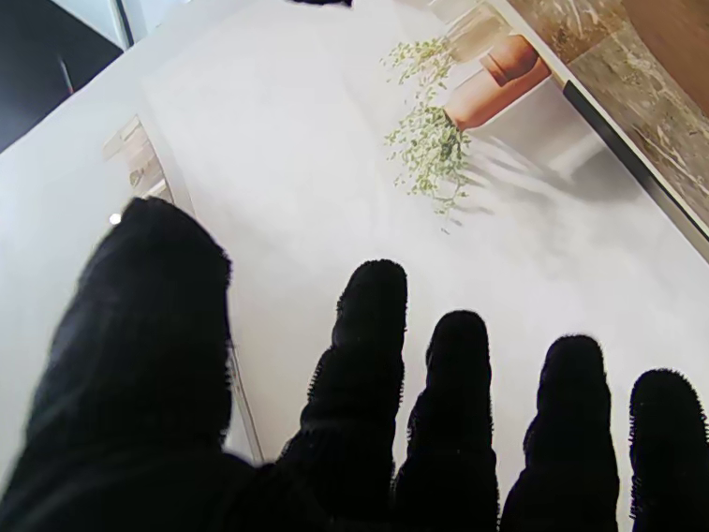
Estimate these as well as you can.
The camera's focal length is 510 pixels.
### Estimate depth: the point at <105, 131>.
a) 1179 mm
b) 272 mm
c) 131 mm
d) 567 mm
a

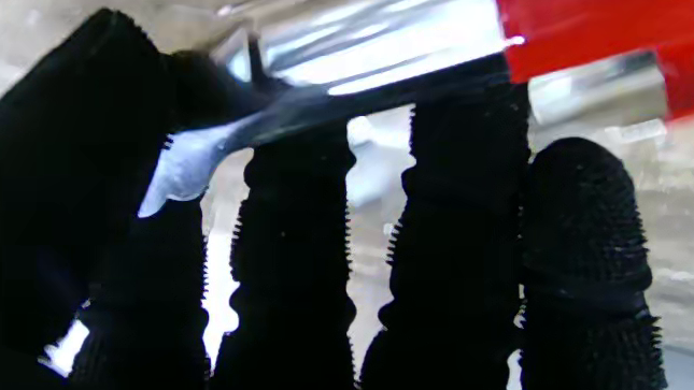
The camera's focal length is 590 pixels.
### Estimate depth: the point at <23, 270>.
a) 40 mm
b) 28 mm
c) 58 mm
c

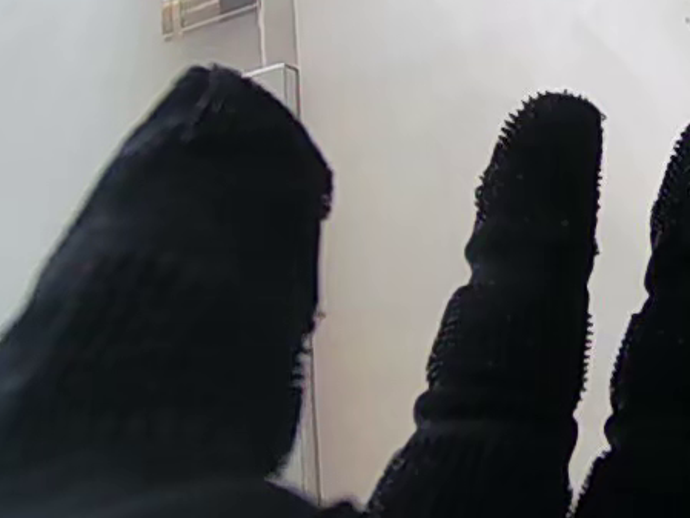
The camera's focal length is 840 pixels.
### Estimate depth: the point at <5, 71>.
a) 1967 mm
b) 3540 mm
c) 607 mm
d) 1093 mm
d

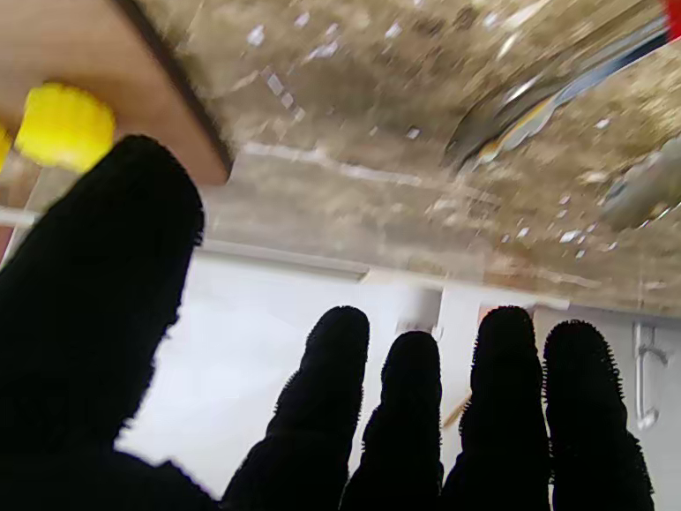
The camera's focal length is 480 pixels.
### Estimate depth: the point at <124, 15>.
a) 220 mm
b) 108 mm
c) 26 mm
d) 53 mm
a

